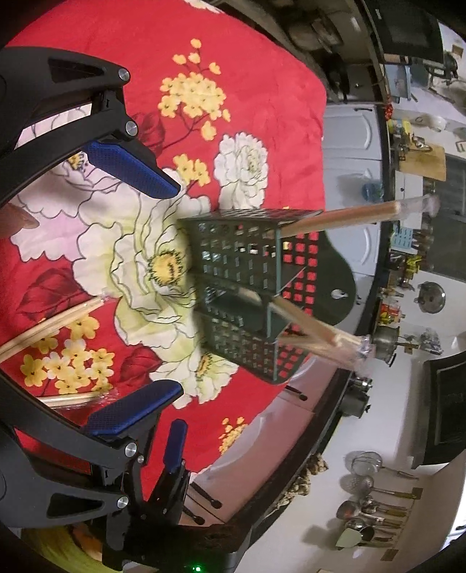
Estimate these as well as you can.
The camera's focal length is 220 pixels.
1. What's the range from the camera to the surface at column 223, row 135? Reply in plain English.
It's 215 mm away.
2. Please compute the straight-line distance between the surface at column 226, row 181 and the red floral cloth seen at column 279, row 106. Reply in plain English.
~199 mm
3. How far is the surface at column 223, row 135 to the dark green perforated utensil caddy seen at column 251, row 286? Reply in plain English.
Best guess: 178 mm.
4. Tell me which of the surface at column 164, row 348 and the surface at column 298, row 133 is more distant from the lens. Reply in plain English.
the surface at column 298, row 133
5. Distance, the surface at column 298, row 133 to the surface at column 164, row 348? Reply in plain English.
About 423 mm, straight-line.
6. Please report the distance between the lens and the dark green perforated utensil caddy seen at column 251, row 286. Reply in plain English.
Approximately 193 mm.
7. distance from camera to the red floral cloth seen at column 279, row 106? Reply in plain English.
The red floral cloth seen at column 279, row 106 sits about 272 mm away.
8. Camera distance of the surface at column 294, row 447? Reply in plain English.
The depth is 420 mm.
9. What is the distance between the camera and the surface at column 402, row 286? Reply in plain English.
Roughly 1589 mm from the viewpoint.
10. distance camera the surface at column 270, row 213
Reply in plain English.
That's 188 mm.
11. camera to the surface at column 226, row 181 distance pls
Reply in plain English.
About 238 mm.
